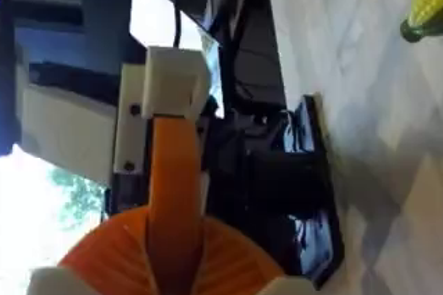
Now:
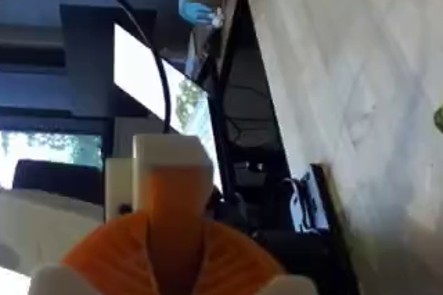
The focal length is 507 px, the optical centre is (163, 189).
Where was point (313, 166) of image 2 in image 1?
[306, 97]
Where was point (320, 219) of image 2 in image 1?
[308, 142]
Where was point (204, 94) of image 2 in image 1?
[215, 43]
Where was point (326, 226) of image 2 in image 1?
[312, 148]
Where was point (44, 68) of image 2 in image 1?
[61, 25]
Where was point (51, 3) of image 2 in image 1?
out of view
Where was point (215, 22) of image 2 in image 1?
out of view
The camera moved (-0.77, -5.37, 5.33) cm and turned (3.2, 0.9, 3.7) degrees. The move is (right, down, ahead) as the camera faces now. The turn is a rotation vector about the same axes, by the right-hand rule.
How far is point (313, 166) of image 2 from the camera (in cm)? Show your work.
In image 1: (306, 97)
Lens distortion: small
Without the rotation = (306, 97) rotated by (-3.2, -0.9, -3.7) degrees = (291, 118)
Disparity in y = 118 - 166 = -48 px
Pixels from centre = 118 - 189 = -71 px
Depth = (focal length * move down - pixels from centre * move ahead) / disparity = (507 * (-5.37) - (-71) * 5.33) / (-48) = (-2722.59 - (-378.43)) / (-48) = -2344.16 / (-48) = 48.8 cm
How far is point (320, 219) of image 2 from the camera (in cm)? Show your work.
In image 1: (308, 142)
Lens distortion: small
Without the rotation = (308, 142) rotated by (-3.2, -0.9, -3.7) degrees = (296, 162)
Disparity in y = 162 - 219 = -57 px
Pixels from centre = 162 - 189 = -27 px
Depth = (focal length * move down - pixels from centre * move ahead) / disparity = (507 * (-5.37) - (-27) * 5.33) / (-57) = (-2722.59 - (-143.91)) / (-57) = -2578.68 / (-57) = 45.2 cm
